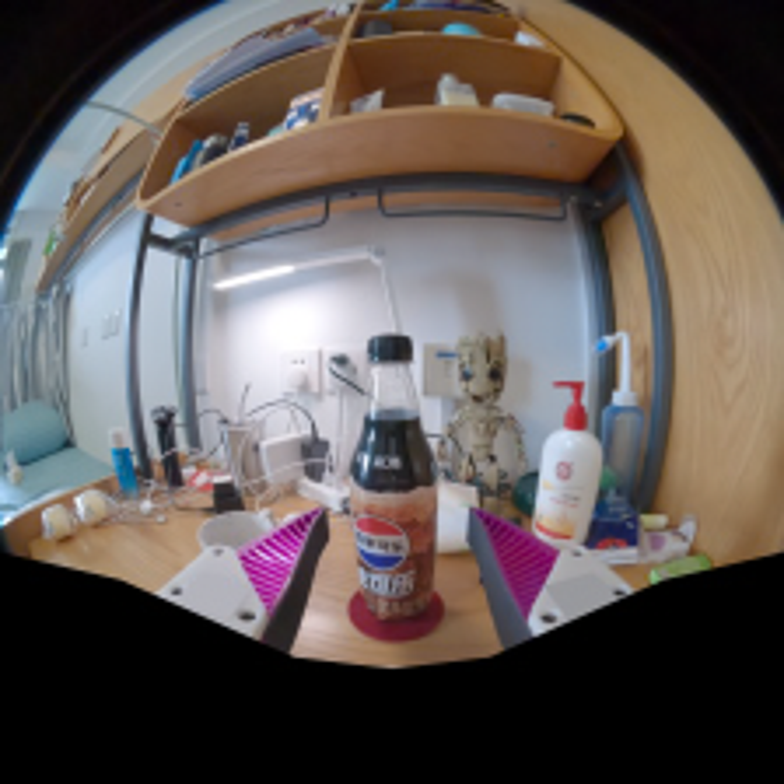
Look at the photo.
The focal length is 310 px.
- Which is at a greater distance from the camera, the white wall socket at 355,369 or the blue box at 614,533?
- The white wall socket
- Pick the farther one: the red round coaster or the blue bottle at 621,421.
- The blue bottle
